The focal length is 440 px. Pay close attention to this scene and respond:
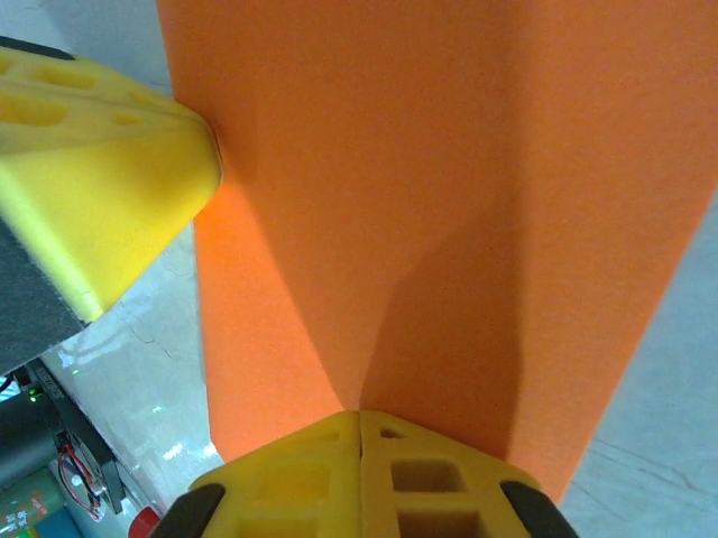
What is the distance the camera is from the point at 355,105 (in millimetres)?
67

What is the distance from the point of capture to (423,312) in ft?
0.237

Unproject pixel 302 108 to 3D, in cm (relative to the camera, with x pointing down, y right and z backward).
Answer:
(-2.7, -0.9, -7.4)

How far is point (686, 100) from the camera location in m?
0.041

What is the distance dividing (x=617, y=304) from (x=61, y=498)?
848mm

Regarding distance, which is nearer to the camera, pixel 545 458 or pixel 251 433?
pixel 545 458

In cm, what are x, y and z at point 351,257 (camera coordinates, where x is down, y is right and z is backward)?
(-0.2, 0.0, -7.9)

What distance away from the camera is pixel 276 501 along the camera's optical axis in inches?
2.38

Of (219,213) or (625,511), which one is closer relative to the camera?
(625,511)

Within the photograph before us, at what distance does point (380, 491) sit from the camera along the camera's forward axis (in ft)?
0.202

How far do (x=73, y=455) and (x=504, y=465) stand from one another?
0.395 meters

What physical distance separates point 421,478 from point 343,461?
0.54 inches

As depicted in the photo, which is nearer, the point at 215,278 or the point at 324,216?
the point at 324,216

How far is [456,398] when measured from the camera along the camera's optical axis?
0.074 m

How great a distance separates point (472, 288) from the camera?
0.064 metres

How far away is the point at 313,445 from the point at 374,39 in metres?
0.065

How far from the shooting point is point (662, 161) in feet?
0.145

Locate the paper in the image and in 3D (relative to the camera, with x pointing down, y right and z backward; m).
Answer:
[449,167], at (-0.014, 0.013, -0.060)
